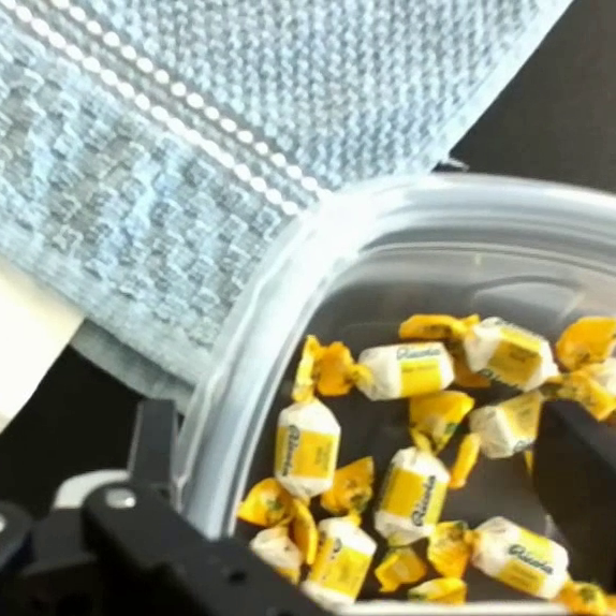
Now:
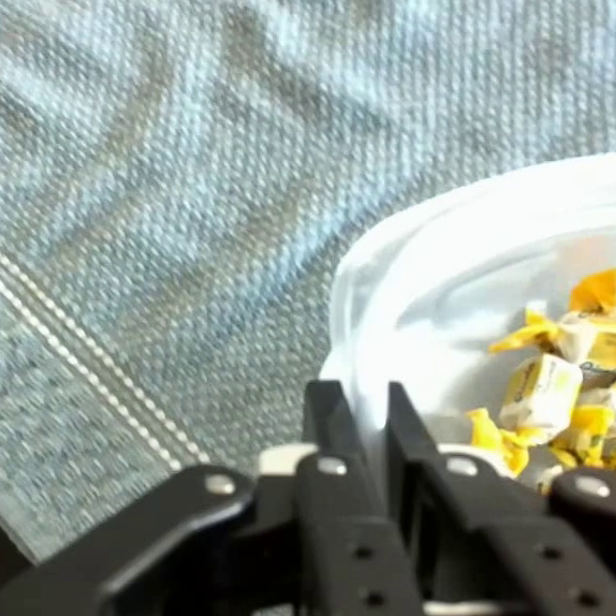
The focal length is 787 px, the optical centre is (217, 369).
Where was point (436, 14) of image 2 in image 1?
out of view
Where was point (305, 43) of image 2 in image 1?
out of view
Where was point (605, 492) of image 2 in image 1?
on the gripper
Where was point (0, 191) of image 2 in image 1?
out of view
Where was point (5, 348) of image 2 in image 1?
out of view
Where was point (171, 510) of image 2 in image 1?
on the gripper
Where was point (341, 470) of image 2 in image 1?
on the gripper
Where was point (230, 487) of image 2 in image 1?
on the gripper
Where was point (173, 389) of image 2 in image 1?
out of view
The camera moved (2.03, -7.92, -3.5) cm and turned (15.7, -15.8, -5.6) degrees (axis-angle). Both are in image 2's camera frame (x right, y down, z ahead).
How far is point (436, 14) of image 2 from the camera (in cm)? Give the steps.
Same point in image 1: out of view, so can't triangulate
Depth ≈ 30.3 cm
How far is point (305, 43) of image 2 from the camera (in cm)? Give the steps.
Same point in image 1: out of view, so can't triangulate
Depth ≈ 30.8 cm
